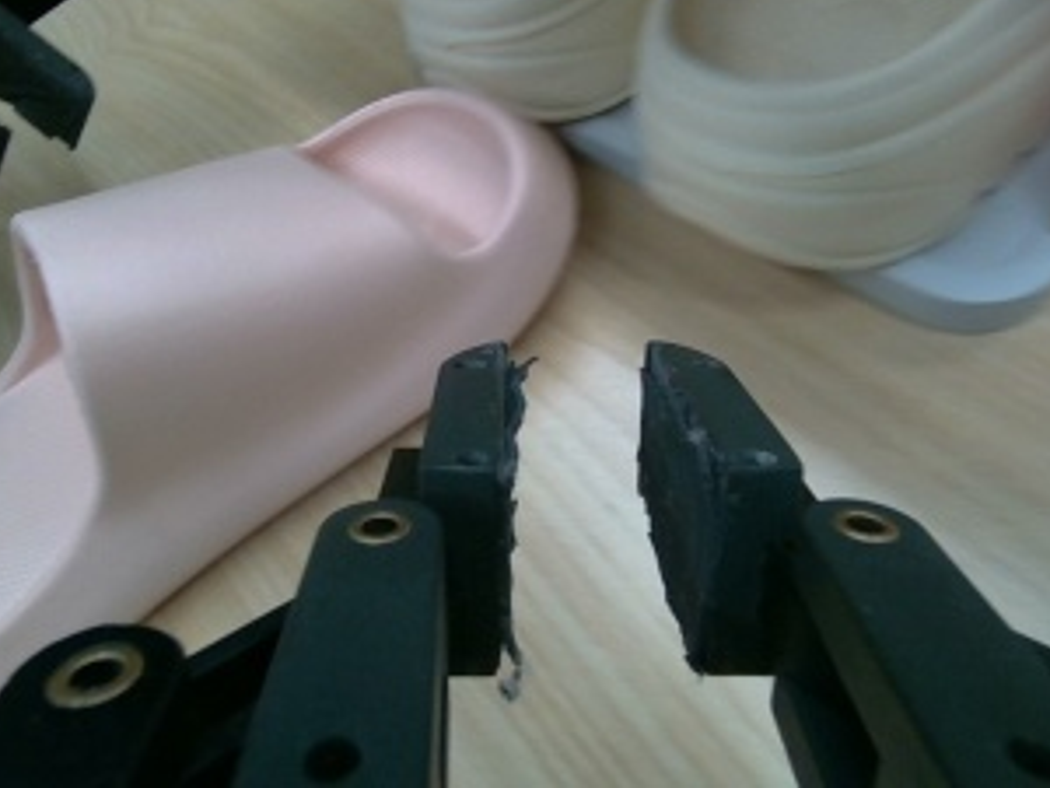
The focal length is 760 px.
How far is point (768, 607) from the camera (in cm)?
7.9
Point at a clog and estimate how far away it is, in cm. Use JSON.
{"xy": [859, 75], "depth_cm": 14.9}
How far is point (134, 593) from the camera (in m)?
0.19
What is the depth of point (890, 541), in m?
0.07
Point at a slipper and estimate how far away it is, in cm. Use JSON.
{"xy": [257, 288], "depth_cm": 17.2}
